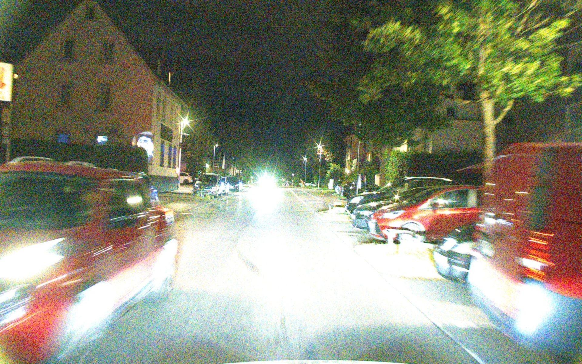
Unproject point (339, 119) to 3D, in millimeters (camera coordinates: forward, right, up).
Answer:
(21268, 1913, 2461)

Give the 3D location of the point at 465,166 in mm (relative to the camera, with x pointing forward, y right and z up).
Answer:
(33490, 11624, 836)

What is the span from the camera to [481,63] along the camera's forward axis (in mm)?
9369

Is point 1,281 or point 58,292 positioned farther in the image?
point 58,292

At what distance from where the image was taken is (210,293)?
21.8 feet

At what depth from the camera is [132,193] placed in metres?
4.91

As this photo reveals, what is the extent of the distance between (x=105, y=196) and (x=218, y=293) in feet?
7.23

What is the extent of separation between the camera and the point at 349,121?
21.3m

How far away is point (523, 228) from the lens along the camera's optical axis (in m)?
3.89

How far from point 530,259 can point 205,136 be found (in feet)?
93.9

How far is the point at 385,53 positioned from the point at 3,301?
8.30 meters

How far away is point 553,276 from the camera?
3.57m

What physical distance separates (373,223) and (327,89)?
10.8 m

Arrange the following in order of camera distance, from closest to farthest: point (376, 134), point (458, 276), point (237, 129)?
point (458, 276) < point (376, 134) < point (237, 129)

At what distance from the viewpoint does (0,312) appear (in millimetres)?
3121

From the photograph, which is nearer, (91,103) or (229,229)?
(229,229)

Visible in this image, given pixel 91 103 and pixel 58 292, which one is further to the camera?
pixel 91 103

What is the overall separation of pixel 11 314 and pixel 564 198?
3.89 m

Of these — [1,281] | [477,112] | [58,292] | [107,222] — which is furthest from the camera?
[477,112]

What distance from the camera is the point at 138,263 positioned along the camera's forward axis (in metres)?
4.72

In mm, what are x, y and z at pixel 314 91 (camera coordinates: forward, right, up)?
(22539, 877, 3822)

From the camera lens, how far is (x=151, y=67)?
1332 inches

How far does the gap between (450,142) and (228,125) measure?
1231 inches
